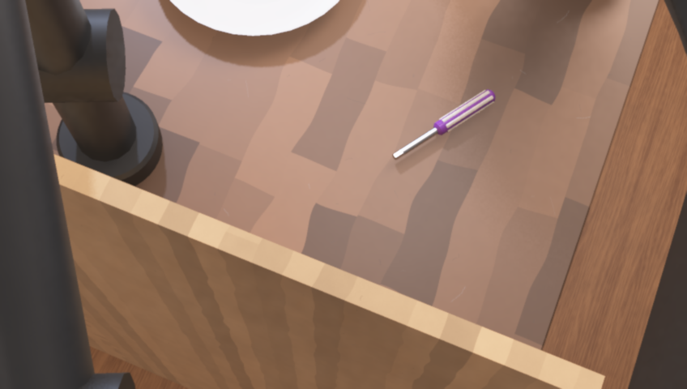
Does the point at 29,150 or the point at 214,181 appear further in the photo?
the point at 214,181

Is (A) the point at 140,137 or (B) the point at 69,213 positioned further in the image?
(A) the point at 140,137

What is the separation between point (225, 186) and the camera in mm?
969

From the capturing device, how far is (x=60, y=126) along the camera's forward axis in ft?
3.127

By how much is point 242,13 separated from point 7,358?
0.597 meters

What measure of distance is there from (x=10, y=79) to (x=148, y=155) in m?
0.430

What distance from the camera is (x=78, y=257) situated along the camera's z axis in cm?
93.9

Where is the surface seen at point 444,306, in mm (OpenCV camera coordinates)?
(101, 112, 929)

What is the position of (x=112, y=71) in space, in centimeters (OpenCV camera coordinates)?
(-19.4, -10.3, 78.2)

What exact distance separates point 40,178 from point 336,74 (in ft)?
1.754

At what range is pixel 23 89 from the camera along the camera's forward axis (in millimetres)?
521

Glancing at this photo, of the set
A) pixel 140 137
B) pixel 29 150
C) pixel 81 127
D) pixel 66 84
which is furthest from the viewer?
pixel 140 137

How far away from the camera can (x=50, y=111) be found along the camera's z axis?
99.6 centimetres

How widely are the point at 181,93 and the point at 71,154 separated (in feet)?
0.453

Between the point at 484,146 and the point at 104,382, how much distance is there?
0.559 metres

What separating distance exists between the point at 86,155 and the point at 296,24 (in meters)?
0.265

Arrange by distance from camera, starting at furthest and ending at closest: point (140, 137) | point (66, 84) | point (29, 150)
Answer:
point (140, 137) → point (66, 84) → point (29, 150)

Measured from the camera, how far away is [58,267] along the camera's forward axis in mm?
530

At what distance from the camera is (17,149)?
0.516 meters

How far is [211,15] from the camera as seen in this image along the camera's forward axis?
1.022 m

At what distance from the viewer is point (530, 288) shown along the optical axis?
36.92 inches

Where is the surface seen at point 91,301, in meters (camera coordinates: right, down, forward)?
(-0.321, 0.137, 1.189)
